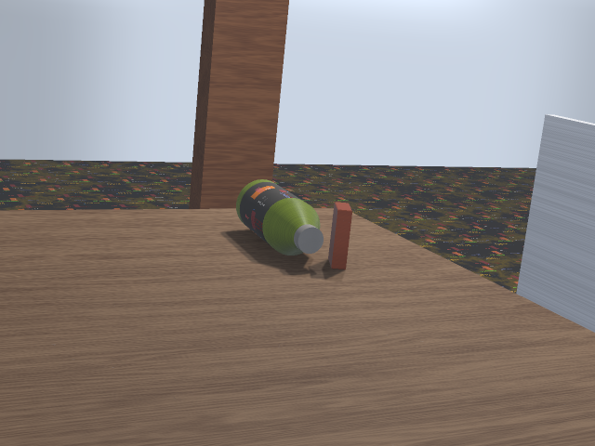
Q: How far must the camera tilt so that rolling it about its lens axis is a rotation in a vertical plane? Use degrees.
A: 13
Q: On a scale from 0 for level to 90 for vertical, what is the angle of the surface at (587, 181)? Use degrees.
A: 90
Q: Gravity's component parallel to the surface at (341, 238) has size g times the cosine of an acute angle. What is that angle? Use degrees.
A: 0
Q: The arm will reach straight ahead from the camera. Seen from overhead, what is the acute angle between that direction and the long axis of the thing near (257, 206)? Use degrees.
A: 22
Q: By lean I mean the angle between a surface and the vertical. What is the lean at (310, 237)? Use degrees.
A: 0
